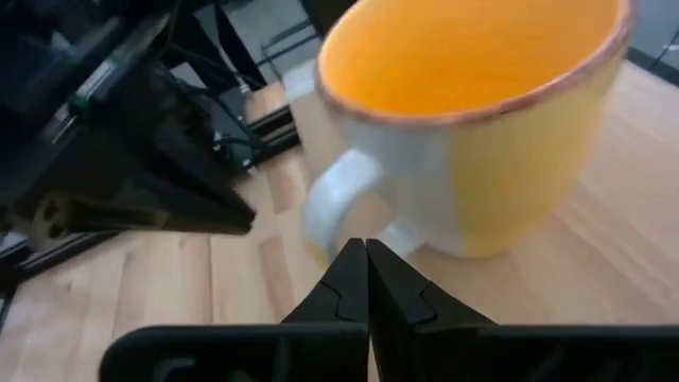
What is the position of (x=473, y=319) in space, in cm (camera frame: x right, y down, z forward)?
(2.4, 2.2, 6.0)

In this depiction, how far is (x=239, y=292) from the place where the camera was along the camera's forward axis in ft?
1.248

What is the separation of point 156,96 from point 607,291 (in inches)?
7.92

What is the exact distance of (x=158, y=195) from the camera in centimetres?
13.1

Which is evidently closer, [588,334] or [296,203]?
[588,334]

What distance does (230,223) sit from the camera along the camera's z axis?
0.152 meters

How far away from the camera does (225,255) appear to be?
41.8 centimetres

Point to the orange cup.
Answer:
[479,126]

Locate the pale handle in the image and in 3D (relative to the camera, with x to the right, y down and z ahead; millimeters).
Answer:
(340, 196), at (1, 1, 117)

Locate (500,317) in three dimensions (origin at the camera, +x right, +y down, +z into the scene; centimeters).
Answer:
(7.2, 5.4, 14.9)

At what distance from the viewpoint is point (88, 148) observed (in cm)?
11.6

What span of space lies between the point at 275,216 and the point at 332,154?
0.677 ft

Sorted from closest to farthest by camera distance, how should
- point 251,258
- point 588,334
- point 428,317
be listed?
point 588,334
point 428,317
point 251,258

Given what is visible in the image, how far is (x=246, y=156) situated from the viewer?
18.81 inches

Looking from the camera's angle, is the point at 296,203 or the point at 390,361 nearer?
the point at 390,361

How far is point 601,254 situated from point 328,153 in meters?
0.163

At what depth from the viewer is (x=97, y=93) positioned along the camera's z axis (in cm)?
11.9

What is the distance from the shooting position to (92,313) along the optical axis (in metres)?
0.437
